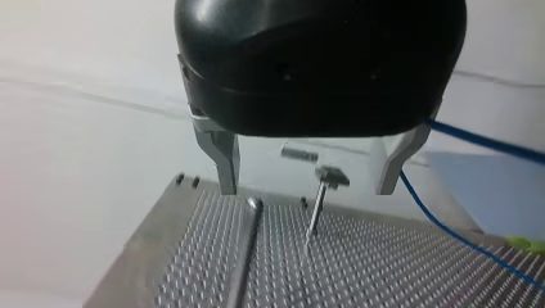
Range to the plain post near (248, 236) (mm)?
277 millimetres

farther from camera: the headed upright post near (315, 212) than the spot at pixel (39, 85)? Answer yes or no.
No

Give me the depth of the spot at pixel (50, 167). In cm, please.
120.6 centimetres

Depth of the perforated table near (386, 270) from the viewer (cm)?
56.3 centimetres

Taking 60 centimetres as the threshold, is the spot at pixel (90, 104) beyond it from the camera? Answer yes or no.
Yes

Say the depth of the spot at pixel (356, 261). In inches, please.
22.4 inches

